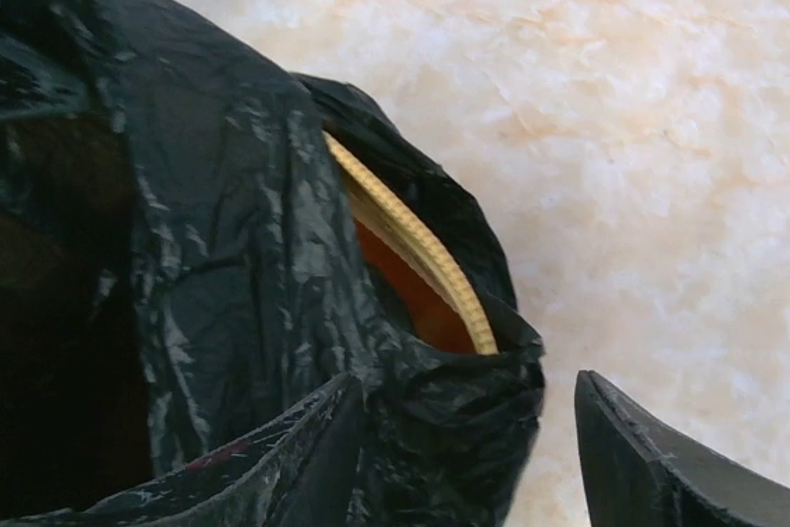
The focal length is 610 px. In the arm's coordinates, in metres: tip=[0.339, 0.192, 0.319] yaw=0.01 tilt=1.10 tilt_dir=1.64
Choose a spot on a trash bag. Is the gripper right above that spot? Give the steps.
Trash bag: pixel (147, 274)
Where the gripper would land: (467, 383)
Error right in the image: about -0.077 m
Error up in the image: about 0.026 m
Image right, in the arm's axes = (cos(yaw), sin(yaw)) = (cos(0.01), sin(0.01)) = (1.000, 0.010)
Image up, in the arm's axes = (-sin(yaw), cos(yaw)) = (-0.010, 1.000)
Move = error right * image right + error up * image up = -0.077 * (1.000, 0.010) + 0.026 * (-0.010, 1.000) = (-0.077, 0.025) m
New position = tip + move = (0.339, 0.192) + (-0.077, 0.025) = (0.262, 0.217) m
Distance to move = sqrt((-0.077)^2 + 0.025^2) = 0.081 m
Lined up (within 0.02 m)? 0.081 >= 0.02, so no
